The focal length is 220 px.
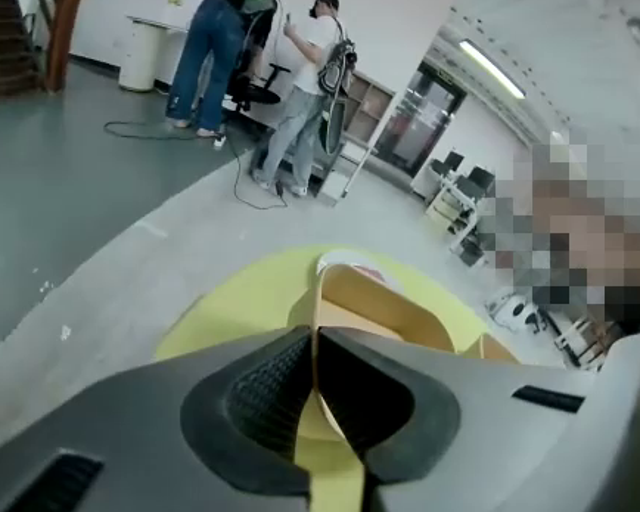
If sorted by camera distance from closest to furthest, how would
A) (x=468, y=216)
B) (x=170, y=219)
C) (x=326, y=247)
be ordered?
(x=326, y=247)
(x=170, y=219)
(x=468, y=216)

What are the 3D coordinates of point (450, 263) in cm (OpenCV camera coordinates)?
(172.2, 13.8, 273.3)

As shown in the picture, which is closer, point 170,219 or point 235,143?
point 170,219

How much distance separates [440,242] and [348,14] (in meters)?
3.167

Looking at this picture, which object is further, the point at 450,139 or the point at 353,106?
the point at 450,139

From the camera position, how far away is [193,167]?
1084 millimetres

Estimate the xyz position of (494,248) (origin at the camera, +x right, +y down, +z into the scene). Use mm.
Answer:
(3261, -34, 3575)

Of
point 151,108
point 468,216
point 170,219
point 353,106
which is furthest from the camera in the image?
point 468,216

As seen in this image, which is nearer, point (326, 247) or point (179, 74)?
point (326, 247)

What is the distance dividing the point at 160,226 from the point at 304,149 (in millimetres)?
1284

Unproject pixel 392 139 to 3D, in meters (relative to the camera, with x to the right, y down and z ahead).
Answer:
(1.622, -2.505, 4.291)

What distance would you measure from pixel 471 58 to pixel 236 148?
12.277 feet

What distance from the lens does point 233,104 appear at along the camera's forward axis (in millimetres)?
1862

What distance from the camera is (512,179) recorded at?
4221 mm

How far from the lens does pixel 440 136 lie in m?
4.041

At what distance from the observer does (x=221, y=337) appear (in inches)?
7.27

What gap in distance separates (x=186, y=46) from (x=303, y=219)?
1561mm

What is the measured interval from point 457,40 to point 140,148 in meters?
4.147

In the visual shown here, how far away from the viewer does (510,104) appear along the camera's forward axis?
2715 mm

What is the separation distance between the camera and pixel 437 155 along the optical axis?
4264mm

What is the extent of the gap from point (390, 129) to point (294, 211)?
146.36 inches

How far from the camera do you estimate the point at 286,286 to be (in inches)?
10.30

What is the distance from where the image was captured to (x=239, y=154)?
1.470 meters
